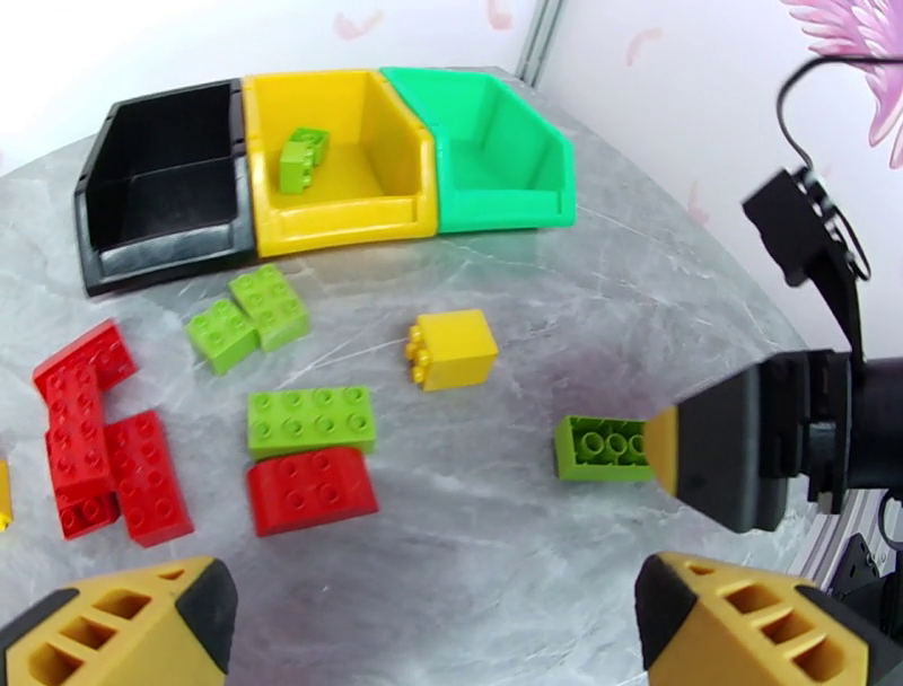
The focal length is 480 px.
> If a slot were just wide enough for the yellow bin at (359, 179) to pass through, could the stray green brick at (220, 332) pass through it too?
yes
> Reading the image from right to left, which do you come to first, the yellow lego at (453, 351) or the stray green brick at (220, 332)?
the yellow lego
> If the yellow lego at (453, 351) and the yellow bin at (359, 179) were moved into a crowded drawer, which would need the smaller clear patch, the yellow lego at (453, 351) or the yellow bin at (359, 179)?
the yellow lego
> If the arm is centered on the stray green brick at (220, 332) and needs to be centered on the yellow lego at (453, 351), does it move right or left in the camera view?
right
